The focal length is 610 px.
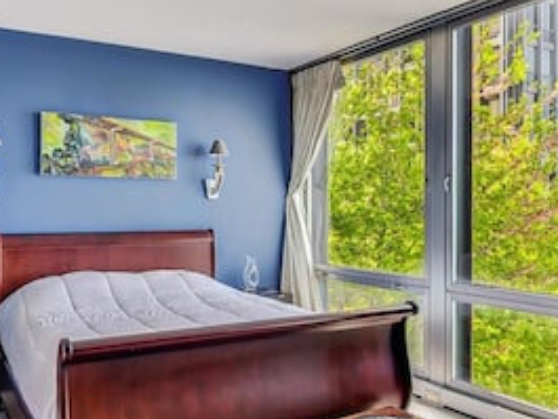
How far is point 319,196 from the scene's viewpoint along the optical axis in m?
5.27

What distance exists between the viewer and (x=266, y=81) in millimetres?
5284

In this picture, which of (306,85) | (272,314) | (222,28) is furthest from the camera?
(306,85)

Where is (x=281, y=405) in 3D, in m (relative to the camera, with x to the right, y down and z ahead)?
(0.01, 0.84, 2.64)

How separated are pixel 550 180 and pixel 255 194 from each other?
2.42 meters

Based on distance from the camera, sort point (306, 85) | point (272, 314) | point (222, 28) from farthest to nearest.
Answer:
point (306, 85) > point (222, 28) > point (272, 314)

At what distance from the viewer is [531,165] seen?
3606 millimetres

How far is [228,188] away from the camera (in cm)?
505

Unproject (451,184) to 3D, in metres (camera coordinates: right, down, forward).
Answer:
(1.10, -0.16, 3.98)

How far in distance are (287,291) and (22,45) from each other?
2.80 meters

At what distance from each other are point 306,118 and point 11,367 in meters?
3.01

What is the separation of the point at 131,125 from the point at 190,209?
31.5 inches

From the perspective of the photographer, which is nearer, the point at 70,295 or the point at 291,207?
the point at 70,295

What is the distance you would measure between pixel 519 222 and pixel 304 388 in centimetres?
177

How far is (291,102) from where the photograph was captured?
5.44 meters

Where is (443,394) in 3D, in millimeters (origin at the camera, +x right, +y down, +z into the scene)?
(1053, 1193, 3995)

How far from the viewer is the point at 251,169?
5.17 meters

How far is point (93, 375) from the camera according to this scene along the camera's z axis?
219cm

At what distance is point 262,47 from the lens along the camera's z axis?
4.67m

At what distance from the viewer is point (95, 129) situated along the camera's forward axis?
4.40 metres

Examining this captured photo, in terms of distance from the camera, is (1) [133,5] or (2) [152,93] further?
(2) [152,93]

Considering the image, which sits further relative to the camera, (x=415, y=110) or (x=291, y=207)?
(x=291, y=207)

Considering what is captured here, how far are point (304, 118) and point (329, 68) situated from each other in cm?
49
